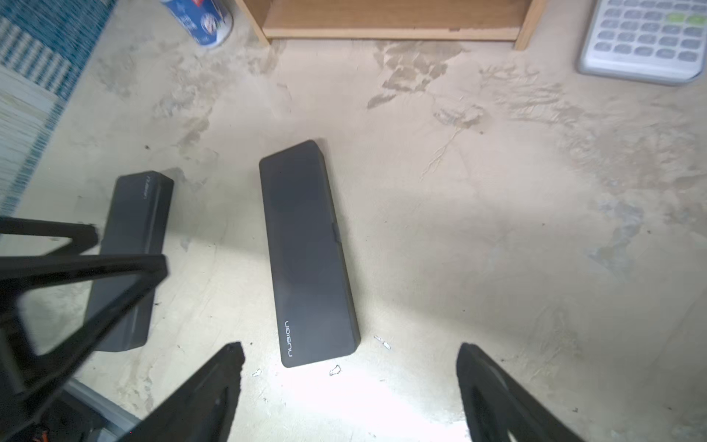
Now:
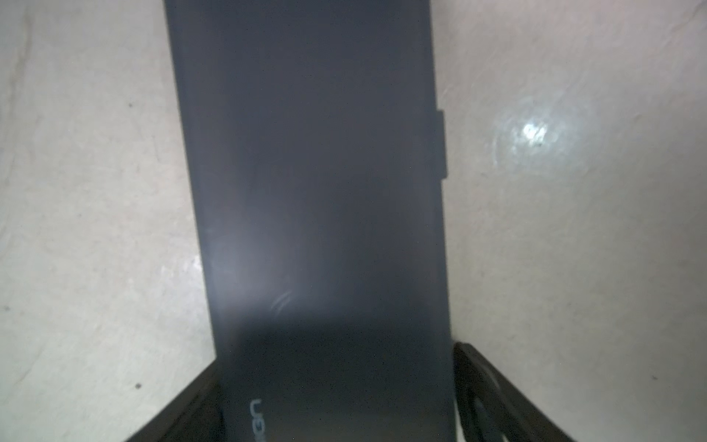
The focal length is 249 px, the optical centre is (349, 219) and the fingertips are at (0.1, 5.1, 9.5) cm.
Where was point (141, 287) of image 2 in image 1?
[254, 301]
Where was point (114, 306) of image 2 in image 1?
[245, 310]
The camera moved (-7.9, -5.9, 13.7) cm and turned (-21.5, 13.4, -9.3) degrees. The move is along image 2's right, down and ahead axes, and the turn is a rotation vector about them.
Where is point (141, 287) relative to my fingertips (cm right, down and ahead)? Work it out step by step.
Match in image 1: (254, 301)
Lens distortion: small, but non-square pixels can throw off triangulation
Depth by eye ~ 9.1 cm
Right of the camera ~ -7.7 cm
Down from the camera ~ 2.3 cm
From the fingertips = (right, down, depth) - fingertips = (-7.7, 2.3, 9.1) - (0.1, 5.1, 9.5) = (-7.8, -2.8, -0.4) cm
Between the fingers? no
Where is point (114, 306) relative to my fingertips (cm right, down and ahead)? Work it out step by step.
Match in image 1: (245, 310)
Lens distortion: small, but non-square pixels can throw off triangulation
Depth by eye ~ 9.2 cm
Right of the camera ~ -8.7 cm
Down from the camera ~ 3.0 cm
From the fingertips = (right, down, depth) - fingertips = (-8.7, 3.0, 9.2) - (0.1, 5.1, 9.5) = (-8.8, -2.1, -0.3) cm
Between the fingers? no
